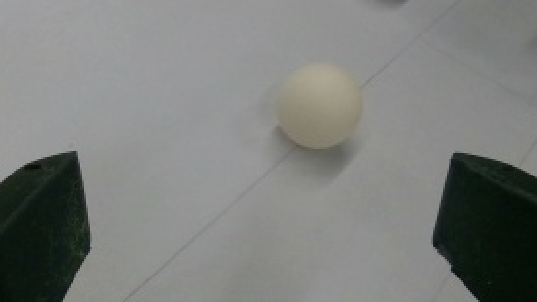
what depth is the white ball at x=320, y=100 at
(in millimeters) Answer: 187 mm
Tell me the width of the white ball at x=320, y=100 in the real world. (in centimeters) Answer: 3.7 cm
